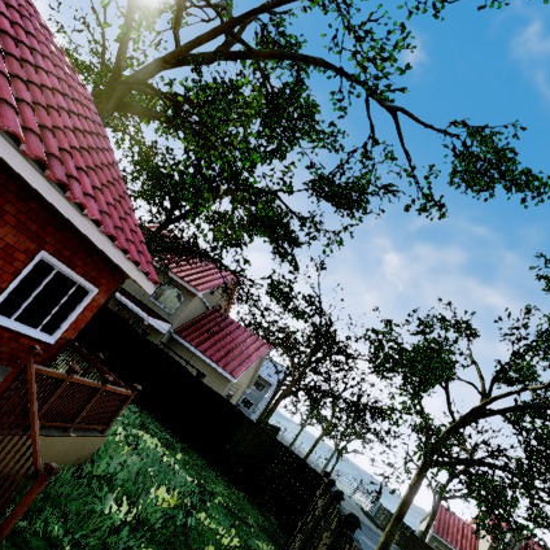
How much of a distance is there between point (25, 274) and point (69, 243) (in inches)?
35.2

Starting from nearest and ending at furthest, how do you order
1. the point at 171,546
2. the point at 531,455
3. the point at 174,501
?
1. the point at 171,546
2. the point at 174,501
3. the point at 531,455

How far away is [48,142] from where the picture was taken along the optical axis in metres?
5.64

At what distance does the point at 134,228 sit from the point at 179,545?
6.35 m

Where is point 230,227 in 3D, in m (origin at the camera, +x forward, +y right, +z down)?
(19.39, -2.18, -2.22)

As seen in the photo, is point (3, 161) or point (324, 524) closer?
point (3, 161)

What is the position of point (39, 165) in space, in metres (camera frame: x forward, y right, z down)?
(5.20, -3.08, -1.43)

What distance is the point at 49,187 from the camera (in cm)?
538

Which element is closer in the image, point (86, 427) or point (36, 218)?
point (36, 218)

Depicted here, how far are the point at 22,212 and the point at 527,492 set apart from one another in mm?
20902

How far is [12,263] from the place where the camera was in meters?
6.25

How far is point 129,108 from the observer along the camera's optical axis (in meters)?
18.2

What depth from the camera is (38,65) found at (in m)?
6.91

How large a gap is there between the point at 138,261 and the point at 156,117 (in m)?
13.6

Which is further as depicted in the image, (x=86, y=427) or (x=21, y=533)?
(x=86, y=427)

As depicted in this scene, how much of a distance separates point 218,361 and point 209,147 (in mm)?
15061

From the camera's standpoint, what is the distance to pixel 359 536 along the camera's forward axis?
31100mm

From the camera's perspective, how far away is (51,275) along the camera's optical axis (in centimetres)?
712

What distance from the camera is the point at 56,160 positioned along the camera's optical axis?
18.3 ft

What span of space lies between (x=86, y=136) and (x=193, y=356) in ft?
66.0

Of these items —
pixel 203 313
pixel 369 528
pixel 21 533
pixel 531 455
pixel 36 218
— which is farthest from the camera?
pixel 369 528

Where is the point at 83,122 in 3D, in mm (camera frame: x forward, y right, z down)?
(8507, -4072, -3224)

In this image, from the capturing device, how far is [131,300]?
24.7 m
